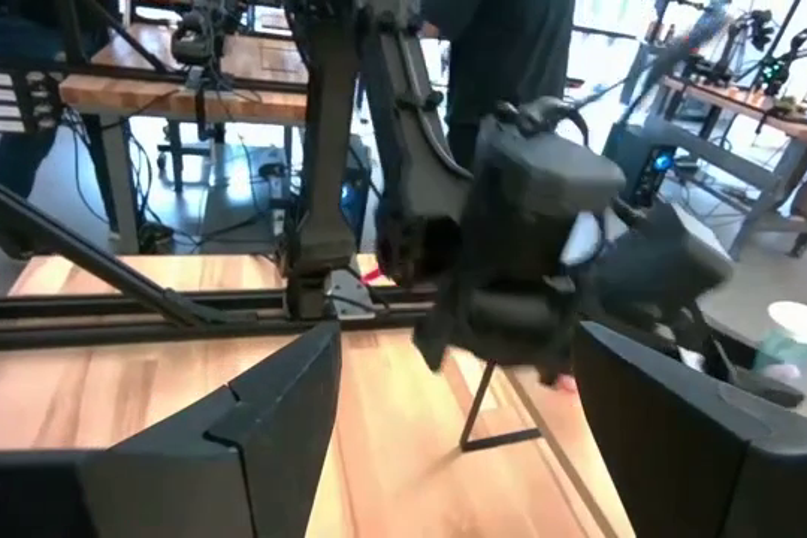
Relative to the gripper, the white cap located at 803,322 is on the right.
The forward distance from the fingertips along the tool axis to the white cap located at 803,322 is 139 millimetres.
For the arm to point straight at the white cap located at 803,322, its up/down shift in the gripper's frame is 66 millimetres down.
